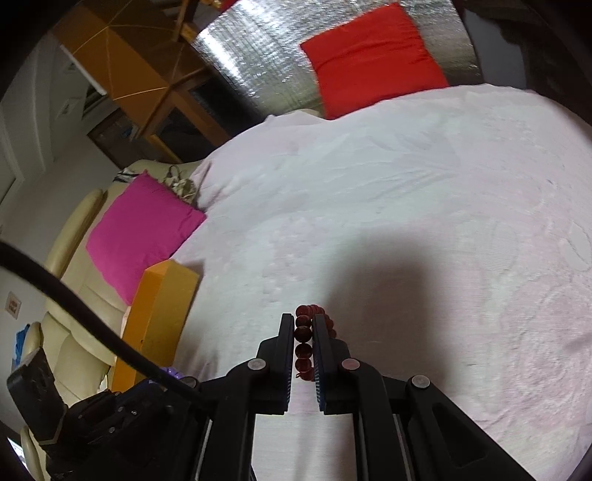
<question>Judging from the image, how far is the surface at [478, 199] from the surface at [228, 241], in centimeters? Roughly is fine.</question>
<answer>38 cm</answer>
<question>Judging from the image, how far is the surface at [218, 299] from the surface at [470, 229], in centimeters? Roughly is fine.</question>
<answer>33 cm</answer>
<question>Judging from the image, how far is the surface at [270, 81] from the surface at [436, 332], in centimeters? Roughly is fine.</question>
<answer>103 cm</answer>
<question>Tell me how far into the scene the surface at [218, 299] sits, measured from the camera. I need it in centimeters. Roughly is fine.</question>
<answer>32 cm</answer>
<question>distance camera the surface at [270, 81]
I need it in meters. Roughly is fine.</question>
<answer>0.74 m</answer>
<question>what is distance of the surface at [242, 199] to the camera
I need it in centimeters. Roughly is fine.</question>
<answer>50 cm</answer>
